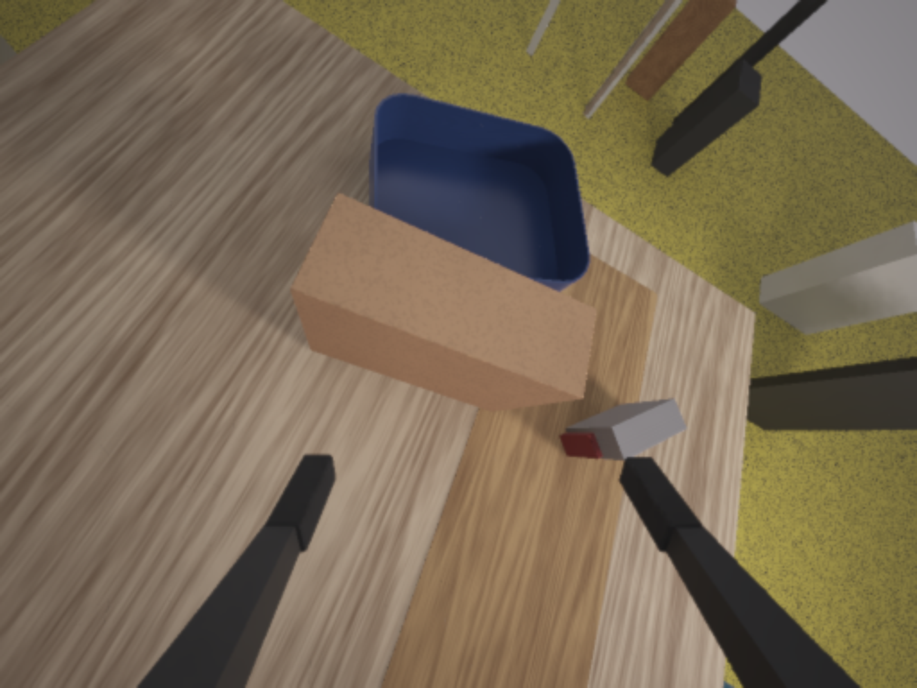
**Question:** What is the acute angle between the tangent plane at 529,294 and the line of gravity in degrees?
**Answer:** 90 degrees

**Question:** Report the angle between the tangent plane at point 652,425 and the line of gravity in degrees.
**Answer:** 90 degrees

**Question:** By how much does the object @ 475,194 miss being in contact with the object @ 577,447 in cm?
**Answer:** 17.9 cm

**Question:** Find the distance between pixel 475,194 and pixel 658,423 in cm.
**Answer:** 37.9 cm

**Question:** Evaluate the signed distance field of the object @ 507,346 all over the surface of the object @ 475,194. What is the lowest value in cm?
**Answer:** 2.3 cm

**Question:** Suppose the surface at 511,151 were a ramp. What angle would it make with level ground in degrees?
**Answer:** 89 degrees

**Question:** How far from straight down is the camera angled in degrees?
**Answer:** 23 degrees

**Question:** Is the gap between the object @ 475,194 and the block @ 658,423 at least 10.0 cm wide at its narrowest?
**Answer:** Yes

